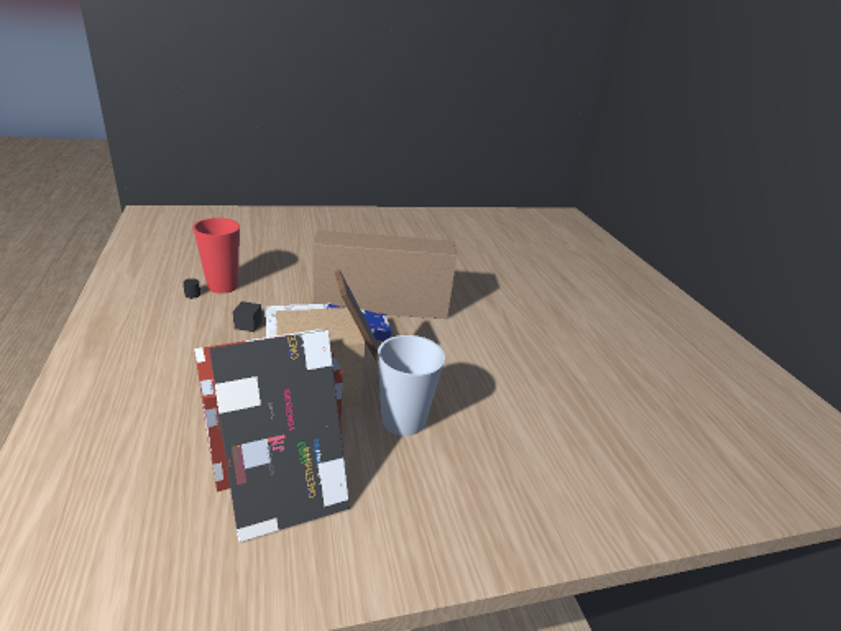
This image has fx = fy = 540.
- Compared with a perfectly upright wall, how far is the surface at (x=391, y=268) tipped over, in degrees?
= 0
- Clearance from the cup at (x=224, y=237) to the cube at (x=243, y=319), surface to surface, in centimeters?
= 8
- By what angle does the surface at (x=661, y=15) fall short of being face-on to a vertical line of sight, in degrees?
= 90
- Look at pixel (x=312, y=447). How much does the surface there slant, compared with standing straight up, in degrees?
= 27
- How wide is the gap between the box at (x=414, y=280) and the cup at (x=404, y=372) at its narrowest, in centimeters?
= 20
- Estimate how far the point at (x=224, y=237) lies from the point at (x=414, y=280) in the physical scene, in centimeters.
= 29
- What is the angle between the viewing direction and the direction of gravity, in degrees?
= 58
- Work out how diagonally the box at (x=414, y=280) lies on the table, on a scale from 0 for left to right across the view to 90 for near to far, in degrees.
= 2
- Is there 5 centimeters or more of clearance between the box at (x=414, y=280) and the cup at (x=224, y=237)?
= Yes
